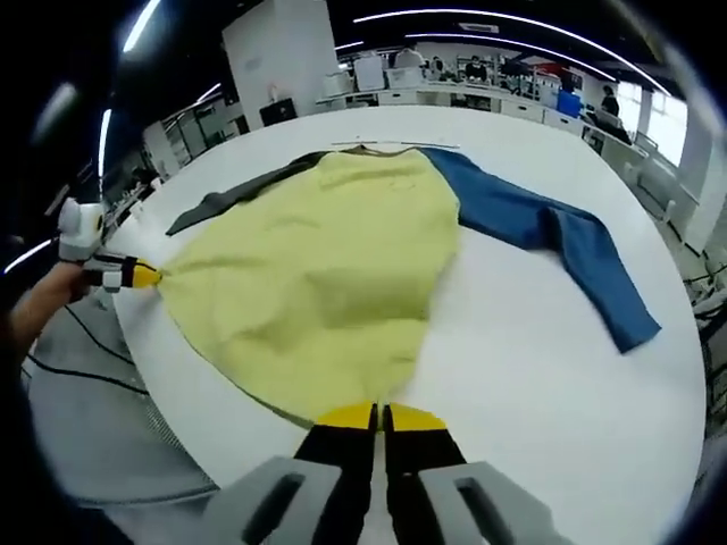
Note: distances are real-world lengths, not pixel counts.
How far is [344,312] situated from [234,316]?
0.097 metres

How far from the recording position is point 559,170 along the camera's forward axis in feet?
1.011

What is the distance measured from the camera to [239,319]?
17.1 cm

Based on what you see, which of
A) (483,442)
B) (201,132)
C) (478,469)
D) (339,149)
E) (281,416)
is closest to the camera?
(478,469)

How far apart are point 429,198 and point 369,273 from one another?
0.460 ft

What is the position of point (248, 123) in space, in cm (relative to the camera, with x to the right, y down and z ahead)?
(-160.7, -214.3, 217.3)

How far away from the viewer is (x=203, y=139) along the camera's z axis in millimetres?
3581

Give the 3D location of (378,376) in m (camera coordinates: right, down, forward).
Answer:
(0.002, 0.049, 0.133)

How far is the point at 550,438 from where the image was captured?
0.318ft

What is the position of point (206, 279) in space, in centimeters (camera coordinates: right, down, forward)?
(-18.4, -1.3, 21.6)

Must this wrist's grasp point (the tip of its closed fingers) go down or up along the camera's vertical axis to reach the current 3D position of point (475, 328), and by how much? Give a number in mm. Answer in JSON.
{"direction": "up", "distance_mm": 29}

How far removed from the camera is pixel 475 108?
3.095m

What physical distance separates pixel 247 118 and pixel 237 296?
3.280 m

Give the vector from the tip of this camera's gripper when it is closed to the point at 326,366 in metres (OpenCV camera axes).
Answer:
(-0.041, -0.009, 0.015)

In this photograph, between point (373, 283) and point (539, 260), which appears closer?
point (373, 283)

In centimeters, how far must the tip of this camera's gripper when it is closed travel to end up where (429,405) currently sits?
2.5

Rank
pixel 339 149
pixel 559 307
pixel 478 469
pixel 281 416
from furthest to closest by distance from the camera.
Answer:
1. pixel 339 149
2. pixel 559 307
3. pixel 281 416
4. pixel 478 469

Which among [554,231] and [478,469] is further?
[554,231]

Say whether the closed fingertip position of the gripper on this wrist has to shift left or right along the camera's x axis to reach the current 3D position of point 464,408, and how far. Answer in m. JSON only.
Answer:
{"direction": "right", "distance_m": 0.042}

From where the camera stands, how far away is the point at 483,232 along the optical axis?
0.219 m

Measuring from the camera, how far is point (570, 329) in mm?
138

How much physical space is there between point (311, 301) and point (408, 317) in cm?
6.9

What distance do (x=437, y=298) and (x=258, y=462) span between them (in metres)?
0.172

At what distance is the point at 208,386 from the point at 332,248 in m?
0.160

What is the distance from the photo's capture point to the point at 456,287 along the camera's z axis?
17.7 cm

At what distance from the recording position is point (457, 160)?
30.3cm

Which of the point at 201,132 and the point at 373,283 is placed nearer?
the point at 373,283
